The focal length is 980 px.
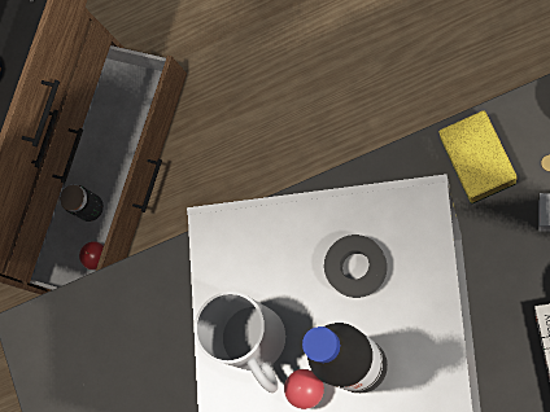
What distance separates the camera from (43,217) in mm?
2343

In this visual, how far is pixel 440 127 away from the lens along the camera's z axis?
4.701 ft

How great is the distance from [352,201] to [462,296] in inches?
13.27

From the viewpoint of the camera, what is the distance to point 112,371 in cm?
146.2

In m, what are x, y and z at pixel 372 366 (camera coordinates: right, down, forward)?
(0.095, 0.156, 0.947)

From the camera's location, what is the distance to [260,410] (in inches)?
42.11

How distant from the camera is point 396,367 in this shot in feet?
3.43

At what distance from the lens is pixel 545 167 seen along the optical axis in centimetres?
138.1

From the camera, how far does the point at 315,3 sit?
8.241ft

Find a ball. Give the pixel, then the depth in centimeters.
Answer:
[304, 389], 102.1 centimeters

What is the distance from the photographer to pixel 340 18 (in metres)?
2.49

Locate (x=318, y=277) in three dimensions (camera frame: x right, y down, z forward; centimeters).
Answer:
(4.8, 8.0, 109.0)
